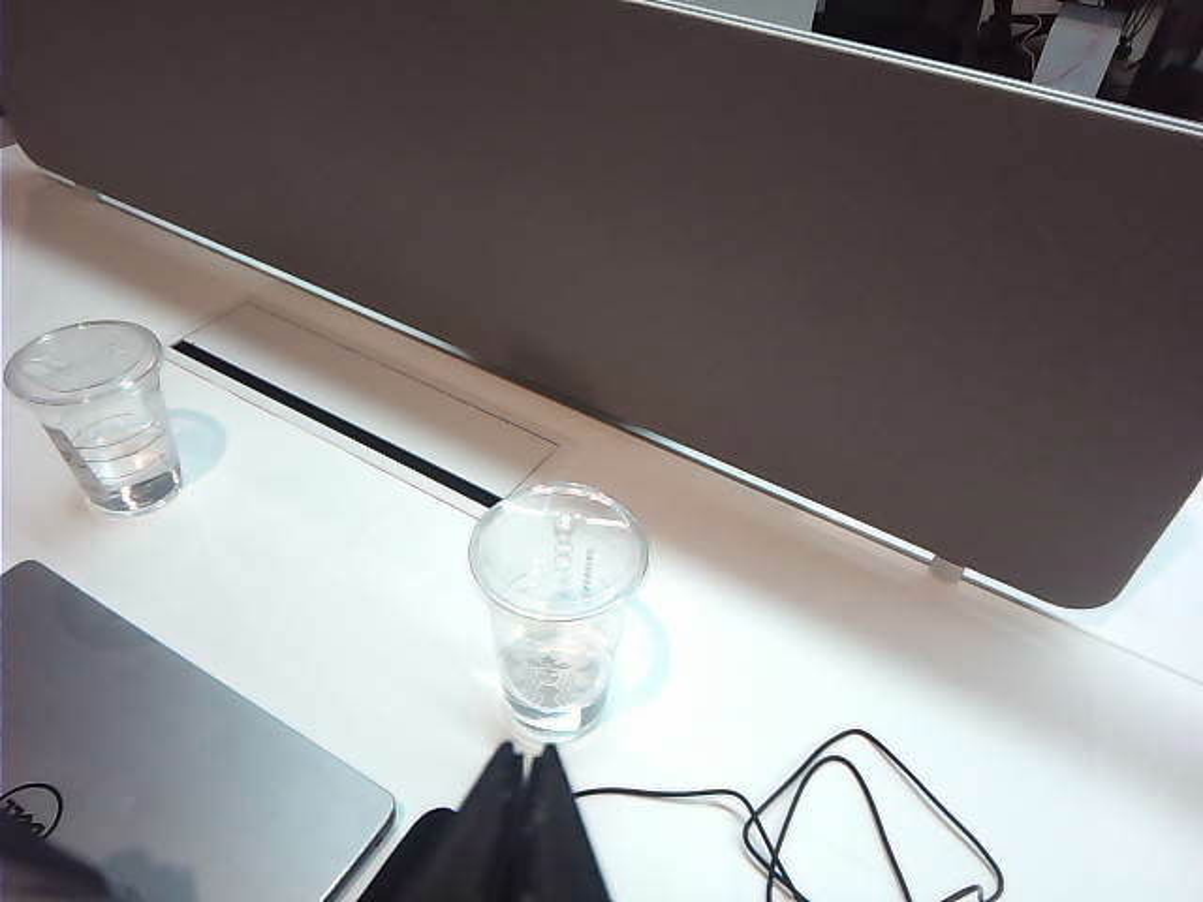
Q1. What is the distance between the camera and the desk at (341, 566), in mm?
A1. 626 millimeters

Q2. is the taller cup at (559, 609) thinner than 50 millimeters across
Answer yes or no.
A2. No

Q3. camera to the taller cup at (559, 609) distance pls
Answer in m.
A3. 0.428 meters

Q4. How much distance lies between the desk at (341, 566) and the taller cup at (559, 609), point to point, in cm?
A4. 26.2 centimeters

